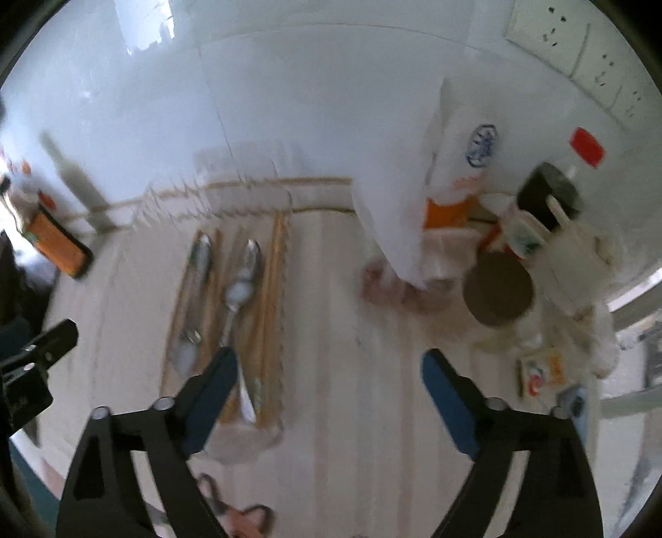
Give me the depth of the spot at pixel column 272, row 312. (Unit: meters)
0.266 meters

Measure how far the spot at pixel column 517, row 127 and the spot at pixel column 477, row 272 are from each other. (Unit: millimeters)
190 millimeters

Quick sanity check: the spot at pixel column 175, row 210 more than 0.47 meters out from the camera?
no

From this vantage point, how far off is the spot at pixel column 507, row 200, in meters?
0.273 meters

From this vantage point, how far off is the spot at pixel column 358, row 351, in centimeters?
25.1 centimeters

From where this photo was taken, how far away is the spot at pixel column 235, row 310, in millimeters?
267 millimeters

